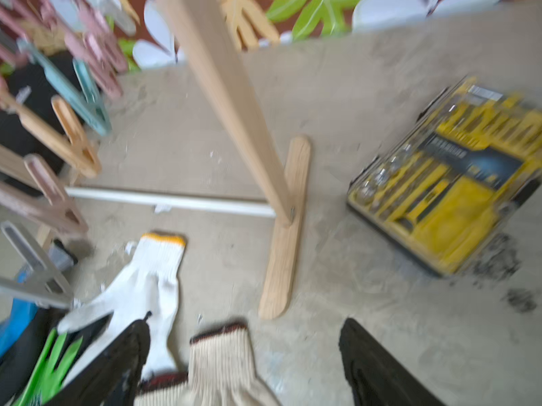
**Question:** if the hand moves 4 cm straight ahead, does it still fall short of the dirty beige knit glove near (224, 382)
a. No
b. Yes
**Answer:** b

**Question:** Should the hand be moved left or right to match up with the dirty beige knit glove near (224, 382)?
a. right
b. left
**Answer:** b

**Question:** What's the gripper-frame vertical offset between the gripper's line and the dirty beige knit glove near (224, 382)?
a. up 16 cm
b. down 16 cm
**Answer:** b

